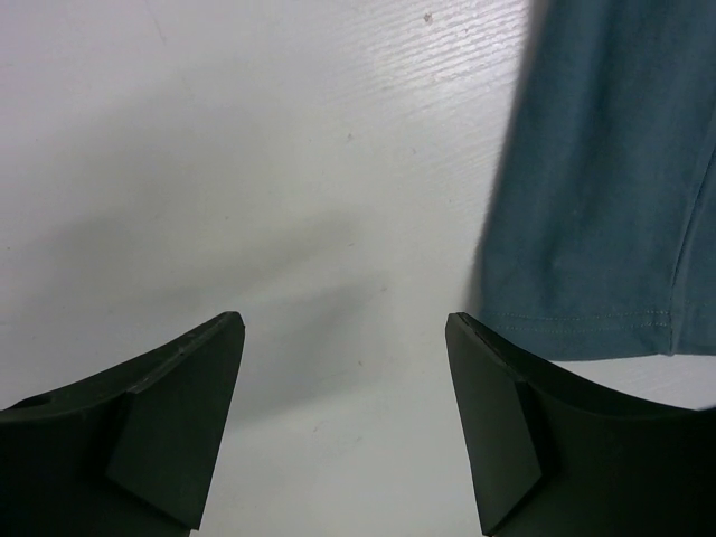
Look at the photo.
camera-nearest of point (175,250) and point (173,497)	point (173,497)
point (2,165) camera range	17.5 centimeters
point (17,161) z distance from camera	17.5 centimeters
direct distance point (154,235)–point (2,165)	6.4 centimeters
